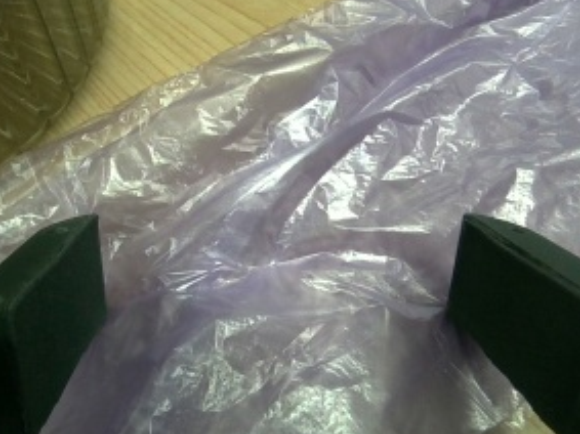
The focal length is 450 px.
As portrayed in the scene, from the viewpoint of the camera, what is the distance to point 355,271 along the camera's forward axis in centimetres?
10.8

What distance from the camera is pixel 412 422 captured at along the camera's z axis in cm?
9.3

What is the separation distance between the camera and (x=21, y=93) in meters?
0.11

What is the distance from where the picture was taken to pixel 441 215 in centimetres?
11.5

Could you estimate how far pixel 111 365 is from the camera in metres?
0.08

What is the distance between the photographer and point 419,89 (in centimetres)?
13.5

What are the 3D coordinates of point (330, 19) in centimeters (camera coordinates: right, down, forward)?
(1.1, -5.2, 11.9)

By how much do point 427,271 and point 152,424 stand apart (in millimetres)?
69

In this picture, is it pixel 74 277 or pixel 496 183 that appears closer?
pixel 74 277

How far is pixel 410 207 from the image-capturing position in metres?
0.12

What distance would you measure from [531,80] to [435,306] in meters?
0.08

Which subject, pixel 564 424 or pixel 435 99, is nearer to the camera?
pixel 564 424

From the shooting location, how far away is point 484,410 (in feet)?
0.32

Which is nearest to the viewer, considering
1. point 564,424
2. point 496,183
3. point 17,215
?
point 564,424

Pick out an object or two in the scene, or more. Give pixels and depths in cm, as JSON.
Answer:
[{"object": "crumpled purple plastic bag", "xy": [341, 203], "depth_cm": 11.5}]

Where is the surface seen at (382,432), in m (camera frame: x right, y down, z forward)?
(0.018, 0.043, 0.091)

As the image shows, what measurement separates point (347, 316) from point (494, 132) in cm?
7.0

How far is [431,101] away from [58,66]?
0.353 feet
